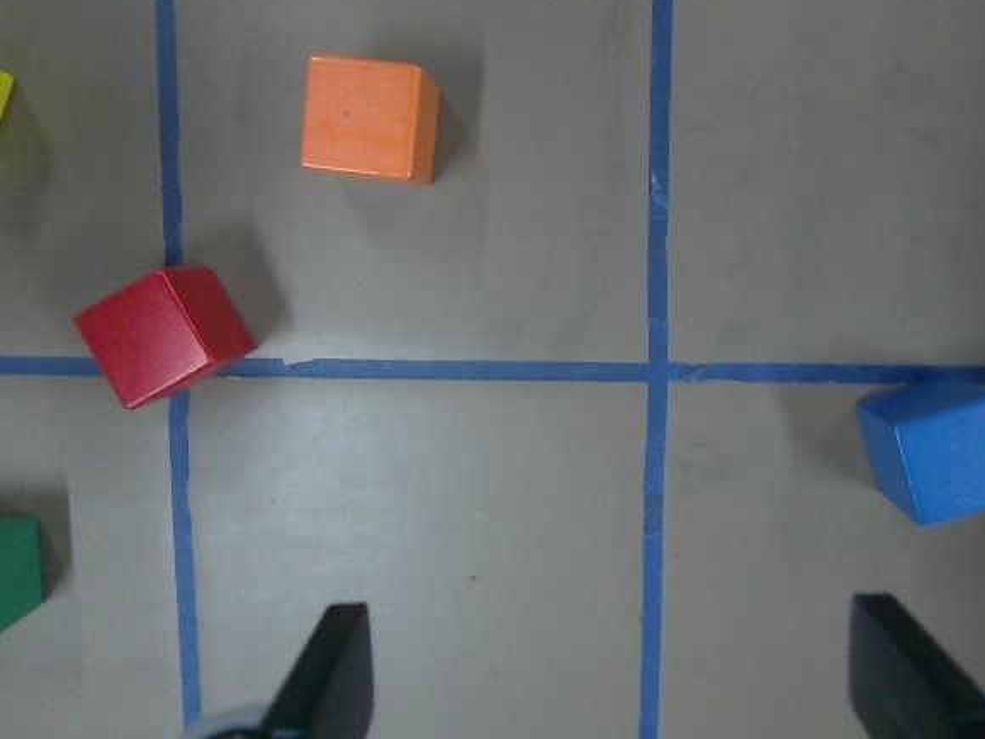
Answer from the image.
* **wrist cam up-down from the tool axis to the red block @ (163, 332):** 1.4 inches up
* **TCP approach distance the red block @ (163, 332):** 7.7 inches
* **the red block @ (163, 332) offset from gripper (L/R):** 7.2 inches to the left
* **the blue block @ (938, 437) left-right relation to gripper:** Right
